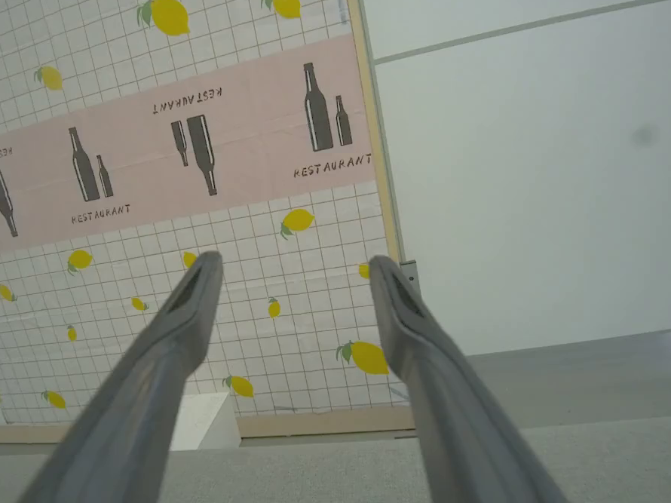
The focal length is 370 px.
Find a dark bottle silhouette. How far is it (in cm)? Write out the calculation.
Location: (317, 111)
Endpoints: (307, 64), (323, 150)
Size in the image = sqrt((323 - 307)**2 + (150 - 64)**2) = 87 px
Physical size ~ 18.6 cm
Distance from the camera = focal length * physical size / size in the image = 370 * 18.6 / 87 = 79.1 cm
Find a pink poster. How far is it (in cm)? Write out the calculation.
Location: (240, 136)
Endpoints: (133, 95), (160, 219)
Size in the image = sqrt((160 - 133)**2 + (219 - 95)**2) = 127 px
Physical size ~ 30.5 cm
Distance from the camera = focal length * physical size / size in the image = 370 * 30.5 / 127 = 88.9 cm
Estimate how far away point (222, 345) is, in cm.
95.5
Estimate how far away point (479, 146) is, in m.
0.901
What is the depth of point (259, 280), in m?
0.902
